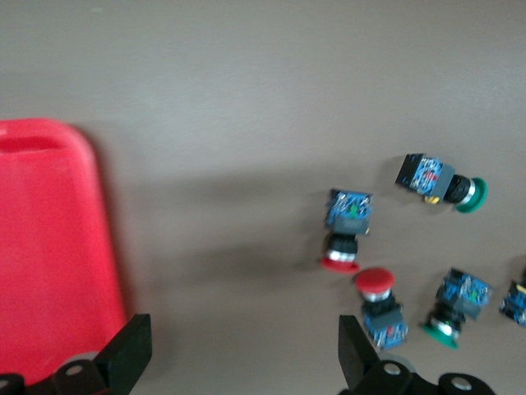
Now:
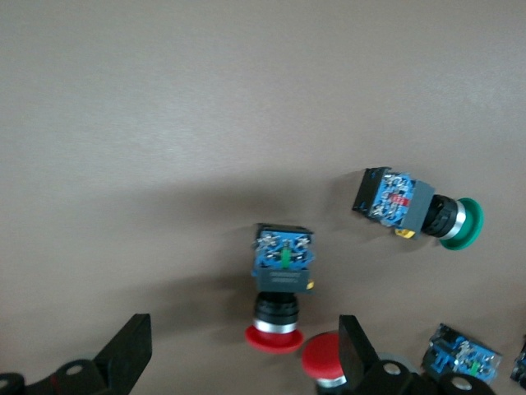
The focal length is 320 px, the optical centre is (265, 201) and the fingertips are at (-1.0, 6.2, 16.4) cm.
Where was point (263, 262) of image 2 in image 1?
[338, 213]
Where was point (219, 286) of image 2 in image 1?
[300, 232]
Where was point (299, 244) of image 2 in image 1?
[362, 203]
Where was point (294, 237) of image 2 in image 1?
[360, 197]
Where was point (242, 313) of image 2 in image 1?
[315, 250]
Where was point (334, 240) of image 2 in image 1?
[381, 203]
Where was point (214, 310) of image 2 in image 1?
[297, 247]
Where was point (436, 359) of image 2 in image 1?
[446, 290]
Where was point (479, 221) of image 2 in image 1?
[484, 194]
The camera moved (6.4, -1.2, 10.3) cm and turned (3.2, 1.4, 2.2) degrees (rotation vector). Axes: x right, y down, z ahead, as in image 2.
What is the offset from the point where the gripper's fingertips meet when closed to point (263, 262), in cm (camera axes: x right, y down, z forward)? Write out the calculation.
Same point in image 1: (338, 213)
Lens distortion: small
With the camera's turn undone = (338, 213) rotated by (-3.2, -1.4, -2.2) degrees = (331, 228)
Shift in x = 331 - 263 = 68 px
Pixels from centre = 331 - 265 = 66 px
Depth = (focal length * move right - pixels from centre * move ahead) / shift = (320 * 6.4 - 66 * 10.3) / 68 = (2048 - 679.8) / 68 = 1368.2 / 68 = 20.1 cm
Right of the camera = (x - centre x) * depth / focal length = (263 - 265) * 20.1 / 320 = -0.1 cm
Down from the camera = (y - centre y) * depth / focal length = (262 - 201) * 20.1 / 320 = 3.8 cm
Offset = (right, down, depth) - fingertips = (-0.1, 3.8, 20.1) - (-1.0, 6.2, 16.4) = (0.9, -2.4, 3.7) cm
Is that point where the fingertips would close? no
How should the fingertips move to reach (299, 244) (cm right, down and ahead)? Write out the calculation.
Same point in image 1: (362, 203)
Lens distortion: small
With the camera's turn undone = (362, 203) rotated by (-3.2, -1.4, -2.2) degrees = (354, 217)
Shift in x = 354 - 299 = 55 px
Pixels from centre = 354 - 265 = 89 px
Depth = (focal length * move right - pixels from centre * move ahead) / shift = (320 * 6.4 - 89 * 10.3) / 55 = (2048 - 916.7) / 55 = 1131.3 / 55 = 20.6 cm
Right of the camera = (x - centre x) * depth / focal length = (299 - 265) * 20.6 / 320 = 2.2 cm
Down from the camera = (y - centre y) * depth / focal length = (244 - 201) * 20.6 / 320 = 2.8 cm
Offset = (right, down, depth) - fingertips = (2.2, 2.8, 20.6) - (-1.0, 6.2, 16.4) = (3.2, -3.4, 4.2) cm
Is that point where the fingertips would close? no
